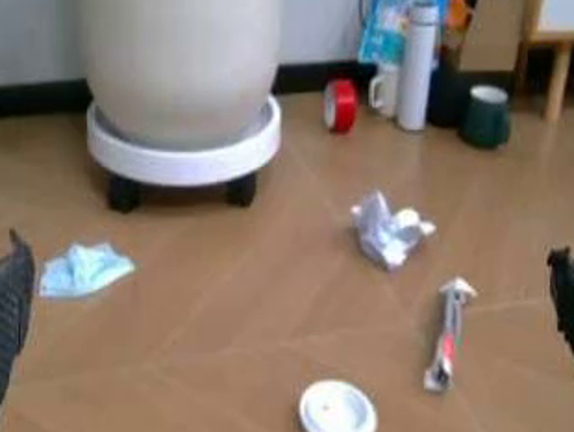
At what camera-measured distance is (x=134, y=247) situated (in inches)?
40.89

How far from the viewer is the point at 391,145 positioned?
1431mm

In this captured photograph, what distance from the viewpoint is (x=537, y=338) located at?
3.038ft

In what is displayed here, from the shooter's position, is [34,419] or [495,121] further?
[495,121]

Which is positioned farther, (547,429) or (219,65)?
(219,65)

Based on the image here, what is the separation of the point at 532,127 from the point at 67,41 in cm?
117.0

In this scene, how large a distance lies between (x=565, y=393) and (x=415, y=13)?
0.787m

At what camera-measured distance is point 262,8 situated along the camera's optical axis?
106.1cm

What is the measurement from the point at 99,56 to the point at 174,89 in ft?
0.516

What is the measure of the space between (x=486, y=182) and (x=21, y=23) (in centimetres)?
110.2

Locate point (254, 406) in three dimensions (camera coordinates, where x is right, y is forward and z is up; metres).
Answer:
(-0.045, 0.777, -0.189)

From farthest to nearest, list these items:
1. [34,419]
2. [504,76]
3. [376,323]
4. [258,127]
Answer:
[504,76] > [258,127] > [376,323] > [34,419]

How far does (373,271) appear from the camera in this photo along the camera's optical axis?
1.034 meters

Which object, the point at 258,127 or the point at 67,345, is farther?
the point at 258,127

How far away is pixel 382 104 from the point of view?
153.9 centimetres

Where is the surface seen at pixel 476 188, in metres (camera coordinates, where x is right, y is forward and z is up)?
(0.388, 1.290, 0.041)

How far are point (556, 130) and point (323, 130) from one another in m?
0.587

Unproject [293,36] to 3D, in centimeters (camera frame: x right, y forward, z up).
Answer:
(1.0, 161.4, 35.5)

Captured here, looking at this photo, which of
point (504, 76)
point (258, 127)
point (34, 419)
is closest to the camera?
point (34, 419)

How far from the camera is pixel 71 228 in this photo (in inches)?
42.33

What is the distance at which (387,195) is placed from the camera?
4.096 feet

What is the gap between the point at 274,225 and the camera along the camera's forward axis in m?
1.128

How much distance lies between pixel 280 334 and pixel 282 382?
0.086 m
